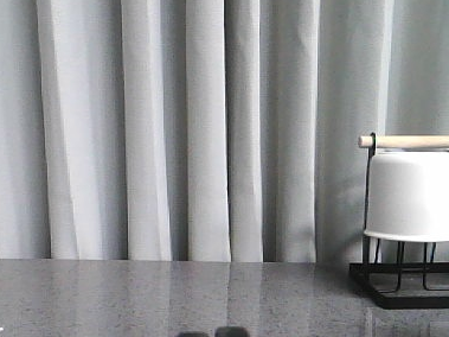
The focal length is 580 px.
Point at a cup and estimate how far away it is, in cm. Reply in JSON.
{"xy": [412, 203], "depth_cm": 58.2}
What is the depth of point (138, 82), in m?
0.757
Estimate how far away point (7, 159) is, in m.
0.796
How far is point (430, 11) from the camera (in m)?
0.756
